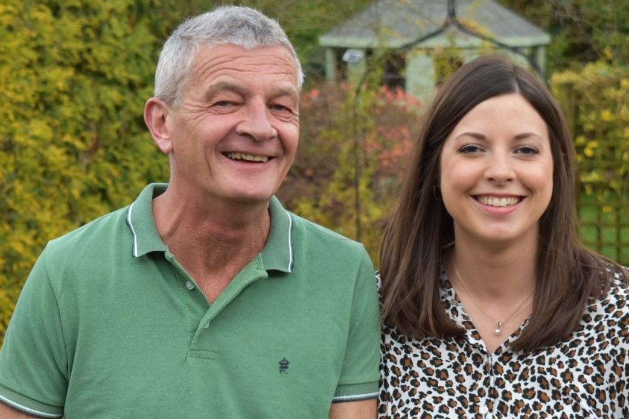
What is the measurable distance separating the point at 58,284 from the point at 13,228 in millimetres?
2752

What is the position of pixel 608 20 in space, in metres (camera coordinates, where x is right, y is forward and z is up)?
(3.71, 14.18, 2.38)

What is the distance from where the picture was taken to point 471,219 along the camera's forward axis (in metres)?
2.46

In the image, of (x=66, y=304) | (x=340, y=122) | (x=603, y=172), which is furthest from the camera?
(x=603, y=172)

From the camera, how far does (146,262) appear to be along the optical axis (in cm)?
234

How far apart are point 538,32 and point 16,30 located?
11.2 metres

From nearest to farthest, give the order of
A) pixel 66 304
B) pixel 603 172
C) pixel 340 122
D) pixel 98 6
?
pixel 66 304
pixel 98 6
pixel 340 122
pixel 603 172

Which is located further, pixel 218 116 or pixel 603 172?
pixel 603 172

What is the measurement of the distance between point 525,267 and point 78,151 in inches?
158

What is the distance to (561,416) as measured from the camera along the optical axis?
2.33m

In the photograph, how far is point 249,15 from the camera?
235 centimetres

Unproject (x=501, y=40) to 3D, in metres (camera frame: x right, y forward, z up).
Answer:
(2.42, 14.54, 2.19)

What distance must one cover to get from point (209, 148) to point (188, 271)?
10.7 inches

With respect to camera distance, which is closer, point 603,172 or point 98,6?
point 98,6

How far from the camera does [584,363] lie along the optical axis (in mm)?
2370

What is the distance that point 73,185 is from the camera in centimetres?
581

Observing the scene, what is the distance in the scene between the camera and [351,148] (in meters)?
7.97

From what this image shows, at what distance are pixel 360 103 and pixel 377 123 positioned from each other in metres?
0.32

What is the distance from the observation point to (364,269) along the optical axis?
2511mm

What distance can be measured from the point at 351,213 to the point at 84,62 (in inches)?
95.2

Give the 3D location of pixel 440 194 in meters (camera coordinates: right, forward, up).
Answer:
(0.30, 2.67, 0.04)

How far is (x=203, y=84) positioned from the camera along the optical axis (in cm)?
230

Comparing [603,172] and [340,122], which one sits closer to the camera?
[340,122]
